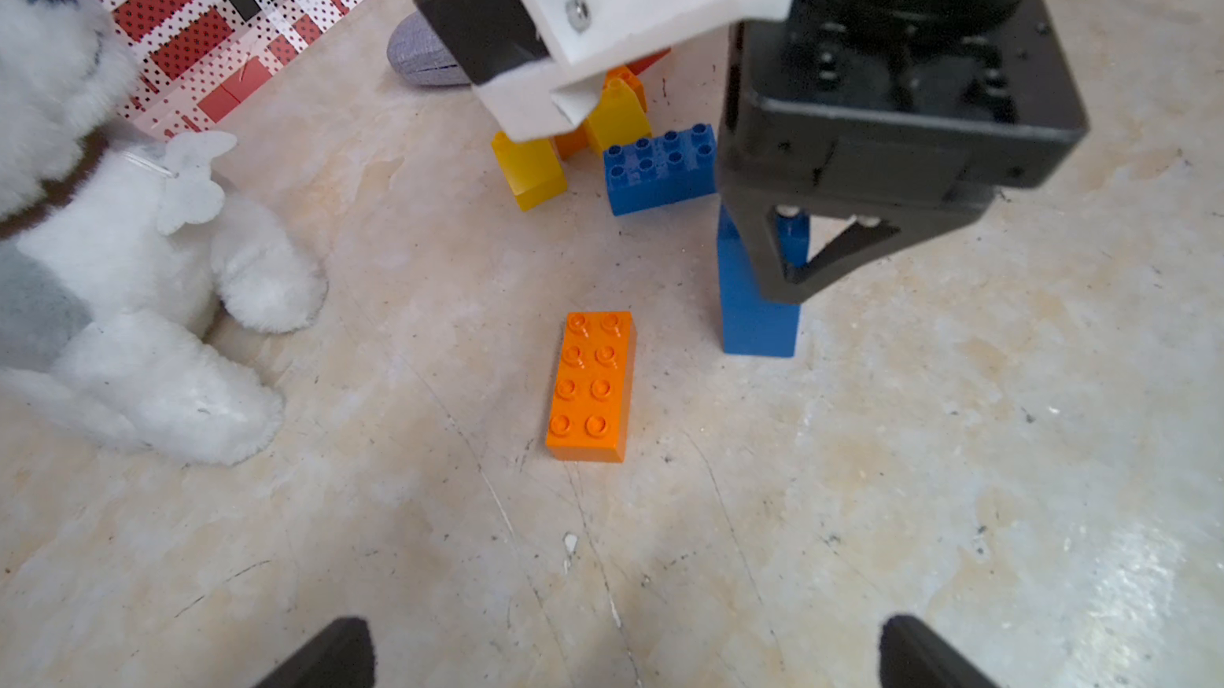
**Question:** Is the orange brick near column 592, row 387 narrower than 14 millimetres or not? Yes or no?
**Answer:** No.

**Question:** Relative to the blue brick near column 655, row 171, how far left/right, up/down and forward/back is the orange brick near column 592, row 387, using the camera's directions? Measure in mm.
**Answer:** left 32, down 106, back 56

